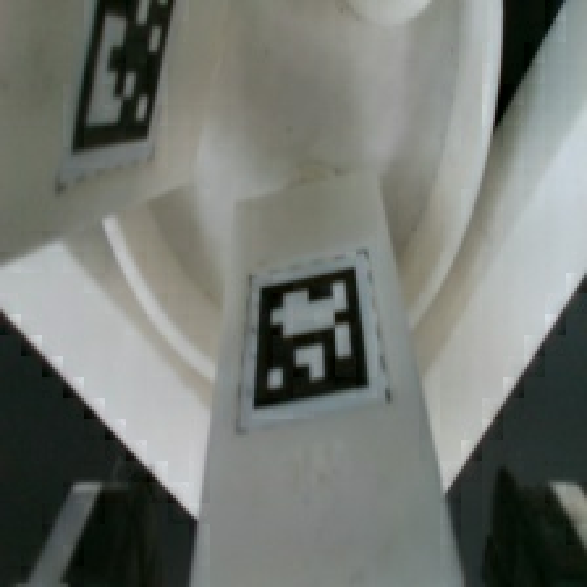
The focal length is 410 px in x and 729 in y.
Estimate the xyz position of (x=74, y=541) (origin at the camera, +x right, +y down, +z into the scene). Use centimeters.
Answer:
(-3.7, 2.4, 6.9)

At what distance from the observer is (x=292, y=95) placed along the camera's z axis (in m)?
0.12

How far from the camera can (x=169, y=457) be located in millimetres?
120

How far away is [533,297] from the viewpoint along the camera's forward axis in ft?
0.35

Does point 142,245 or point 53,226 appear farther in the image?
point 142,245

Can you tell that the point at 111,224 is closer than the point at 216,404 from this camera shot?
No

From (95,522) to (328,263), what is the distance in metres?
0.05

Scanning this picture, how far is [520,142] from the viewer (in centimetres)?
11.1

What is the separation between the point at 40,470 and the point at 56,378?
25 millimetres

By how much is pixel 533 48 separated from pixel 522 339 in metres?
0.05

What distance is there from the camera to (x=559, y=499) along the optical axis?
73 mm

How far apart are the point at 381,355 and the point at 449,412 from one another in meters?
0.05

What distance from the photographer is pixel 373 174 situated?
0.332 feet

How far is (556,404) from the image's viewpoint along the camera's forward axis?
148 millimetres

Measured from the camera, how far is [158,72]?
0.08 m

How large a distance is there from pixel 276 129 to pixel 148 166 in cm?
4.7

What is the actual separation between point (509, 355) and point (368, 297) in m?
0.05

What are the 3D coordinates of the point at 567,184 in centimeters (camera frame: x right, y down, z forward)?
(6.5, -1.4, 10.1)

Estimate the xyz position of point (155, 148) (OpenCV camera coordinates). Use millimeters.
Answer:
(-28, -16, 83)

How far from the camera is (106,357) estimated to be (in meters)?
0.11

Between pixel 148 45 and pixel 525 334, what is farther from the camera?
pixel 525 334
